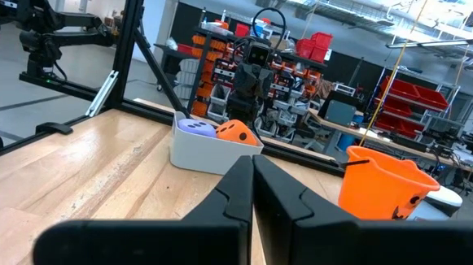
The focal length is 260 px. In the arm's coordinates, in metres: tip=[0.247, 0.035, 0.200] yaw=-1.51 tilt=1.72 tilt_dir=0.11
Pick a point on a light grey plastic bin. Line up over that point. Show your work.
Light grey plastic bin: pixel (207, 155)
Spot straight below the gripper: below the picture
Error right in the picture: about -0.008 m
Error up in the picture: about 0.406 m
Picture right, in the arm's axes = (cos(yaw), sin(yaw)) = (cos(-1.51), sin(-1.51)) = (0.061, -0.998)
Picture up, in the arm's axes = (-sin(yaw), cos(yaw)) = (0.998, 0.061)
Move = error right * picture right + error up * picture up = -0.008 * (0.061, -0.998) + 0.406 * (0.998, 0.061) = (0.405, 0.033) m
Goal = tip + move = (0.247, 0.035) + (0.405, 0.033) = (0.652, 0.068) m
Length of the move = sqrt(0.405^2 + 0.033^2) = 0.406 m
Already lined up (within 0.02 m)? 0.406 >= 0.02, so no
